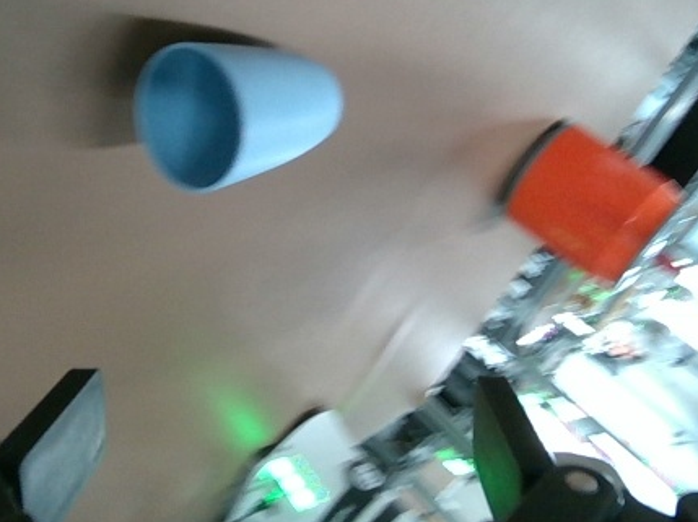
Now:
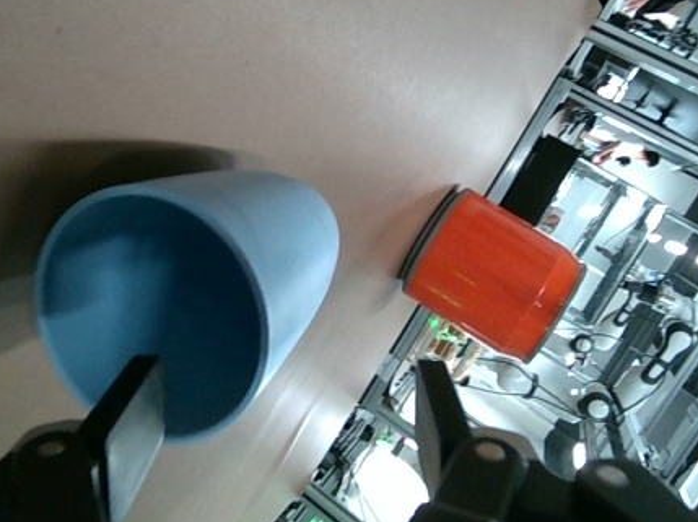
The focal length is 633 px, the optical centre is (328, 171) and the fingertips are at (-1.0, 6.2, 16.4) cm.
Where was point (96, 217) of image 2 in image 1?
[170, 61]
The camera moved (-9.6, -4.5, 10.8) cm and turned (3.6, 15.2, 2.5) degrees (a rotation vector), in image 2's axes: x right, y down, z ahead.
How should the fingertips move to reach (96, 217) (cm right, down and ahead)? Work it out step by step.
In image 1: (170, 61)
Lens distortion: small
Corrected for the turn = (170, 61) rotated by (-3.6, -15.2, -2.5) degrees = (-28, 103)
Shift in x = -28 − 96 = -124 px
Pixels from centre = -28 − 328 = -356 px
Depth = (focal length × move right − pixels from centre × move ahead) ÷ shift = (633 × (-9.6) − (-356) × 10.8) ÷ (-124) = (-6076.8 − (-3844.8)) ÷ (-124) = -2232 ÷ (-124) = 18.0 cm
Right of the camera = (x − centre x) × depth ÷ focal length = (96 − 328) × 18.0 ÷ 633 = -6.6 cm
Down from the camera = (y − centre y) × depth ÷ focal length = (217 − 171) × 18.0 ÷ 633 = 1.3 cm
From the fingertips = (right, down, depth) − fingertips = (-6.6, 1.3, 18.0) − (-1.0, 6.2, 16.4) = (-5.6, -4.9, 1.6) cm
Between the fingers? no
